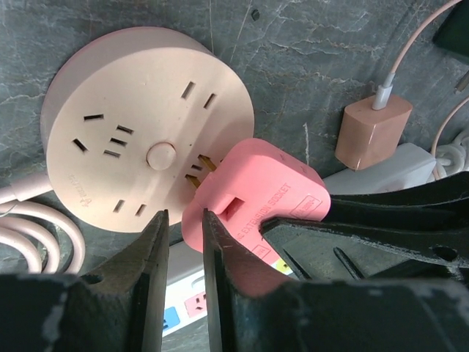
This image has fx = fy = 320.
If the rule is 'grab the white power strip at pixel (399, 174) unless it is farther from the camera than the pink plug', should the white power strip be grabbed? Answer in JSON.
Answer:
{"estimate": "no"}
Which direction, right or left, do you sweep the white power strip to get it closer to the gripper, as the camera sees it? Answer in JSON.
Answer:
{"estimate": "left"}
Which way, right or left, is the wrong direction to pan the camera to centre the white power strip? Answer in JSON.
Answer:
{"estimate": "left"}
